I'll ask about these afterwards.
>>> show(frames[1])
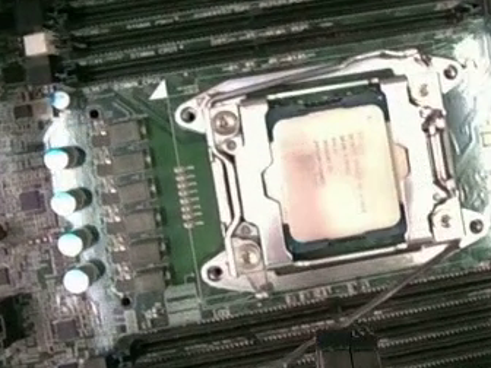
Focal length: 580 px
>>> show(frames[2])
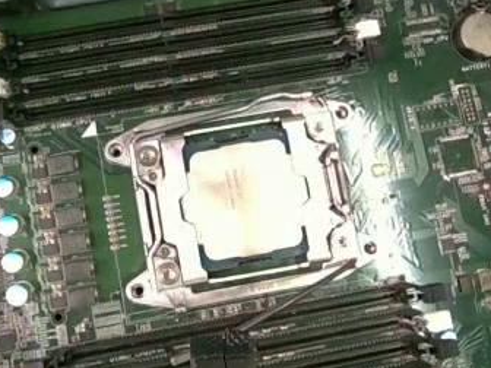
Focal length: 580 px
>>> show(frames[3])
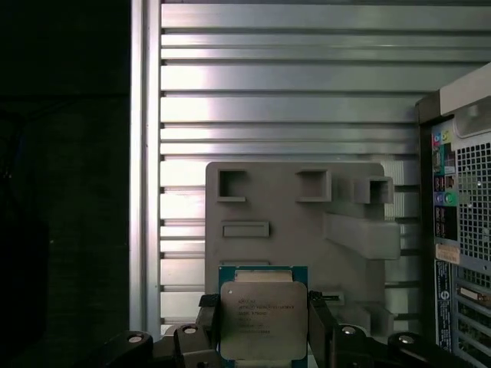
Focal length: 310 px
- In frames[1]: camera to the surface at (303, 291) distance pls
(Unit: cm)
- 21 cm
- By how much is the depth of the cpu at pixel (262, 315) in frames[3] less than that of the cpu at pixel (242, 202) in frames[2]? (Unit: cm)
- 8 cm
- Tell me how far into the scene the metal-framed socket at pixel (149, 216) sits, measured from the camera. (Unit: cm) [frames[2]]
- 23 cm
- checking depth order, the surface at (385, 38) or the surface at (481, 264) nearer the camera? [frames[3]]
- the surface at (481, 264)
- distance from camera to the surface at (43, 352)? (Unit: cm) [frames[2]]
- 22 cm
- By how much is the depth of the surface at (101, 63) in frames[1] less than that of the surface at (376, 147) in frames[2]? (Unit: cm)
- 4 cm
